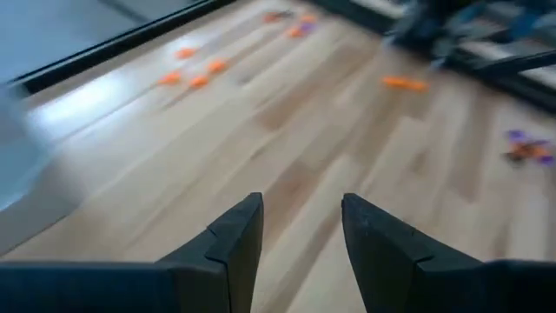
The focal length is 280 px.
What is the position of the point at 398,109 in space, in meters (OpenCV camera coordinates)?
(0.192, -0.079, 0.455)

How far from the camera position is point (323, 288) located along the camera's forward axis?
0.270 metres

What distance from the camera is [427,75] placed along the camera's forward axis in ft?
1.751

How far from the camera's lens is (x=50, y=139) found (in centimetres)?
32.3

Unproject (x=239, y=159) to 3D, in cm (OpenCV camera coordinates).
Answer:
(-5.0, 0.1, 34.7)

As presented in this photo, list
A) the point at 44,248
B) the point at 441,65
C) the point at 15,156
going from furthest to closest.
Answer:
the point at 441,65 → the point at 15,156 → the point at 44,248

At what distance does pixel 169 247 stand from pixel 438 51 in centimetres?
59.1

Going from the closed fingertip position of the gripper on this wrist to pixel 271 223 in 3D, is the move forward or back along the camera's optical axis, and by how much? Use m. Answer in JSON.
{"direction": "forward", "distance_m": 0.193}

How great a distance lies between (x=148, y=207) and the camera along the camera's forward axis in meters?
0.291

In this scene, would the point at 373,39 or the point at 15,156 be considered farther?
the point at 373,39

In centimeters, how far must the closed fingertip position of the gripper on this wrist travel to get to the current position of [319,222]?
21.2

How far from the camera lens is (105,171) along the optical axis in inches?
12.15

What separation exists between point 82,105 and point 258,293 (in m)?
0.321

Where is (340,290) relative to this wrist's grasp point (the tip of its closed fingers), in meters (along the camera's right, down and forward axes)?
(0.048, 0.109, 0.162)

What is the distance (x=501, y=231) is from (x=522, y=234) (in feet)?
0.091

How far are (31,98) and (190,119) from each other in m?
0.199

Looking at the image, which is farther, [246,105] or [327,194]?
[246,105]

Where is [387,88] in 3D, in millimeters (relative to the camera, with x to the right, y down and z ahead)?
(186, -123, 487)

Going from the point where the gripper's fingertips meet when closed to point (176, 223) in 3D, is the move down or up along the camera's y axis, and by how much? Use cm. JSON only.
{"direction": "down", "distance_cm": 4.6}

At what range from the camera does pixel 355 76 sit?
1.619 ft

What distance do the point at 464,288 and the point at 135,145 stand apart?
355 millimetres

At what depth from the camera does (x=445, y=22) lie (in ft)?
1.742

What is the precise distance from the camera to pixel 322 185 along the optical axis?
0.343 m

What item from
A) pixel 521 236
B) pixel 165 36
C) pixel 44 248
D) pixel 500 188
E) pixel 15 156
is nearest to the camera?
pixel 44 248

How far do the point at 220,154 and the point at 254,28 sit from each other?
0.312 m

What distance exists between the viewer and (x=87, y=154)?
1.042 feet

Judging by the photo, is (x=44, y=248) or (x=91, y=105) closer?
(x=44, y=248)
